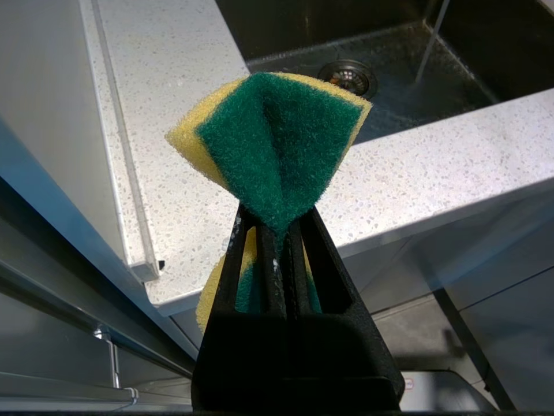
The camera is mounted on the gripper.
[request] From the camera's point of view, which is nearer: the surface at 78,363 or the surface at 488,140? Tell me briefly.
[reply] The surface at 78,363 is in front.
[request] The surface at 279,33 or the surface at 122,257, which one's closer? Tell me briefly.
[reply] The surface at 122,257 is in front.
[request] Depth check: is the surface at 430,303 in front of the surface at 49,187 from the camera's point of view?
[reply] No.
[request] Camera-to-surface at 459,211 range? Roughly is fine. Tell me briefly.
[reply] It's about 377 mm away.
